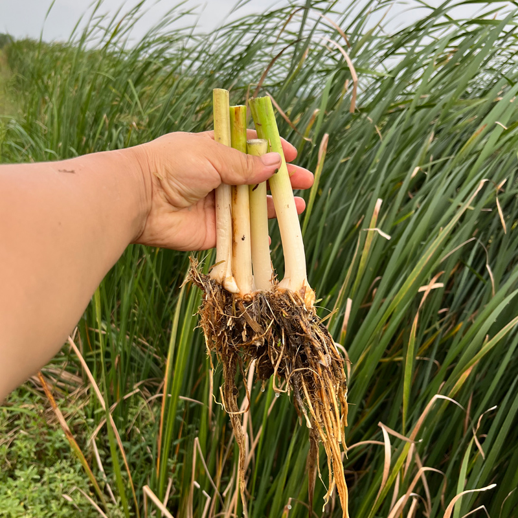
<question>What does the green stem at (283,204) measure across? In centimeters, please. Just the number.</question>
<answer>1.3</answer>
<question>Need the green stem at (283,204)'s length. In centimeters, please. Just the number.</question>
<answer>13.5</answer>
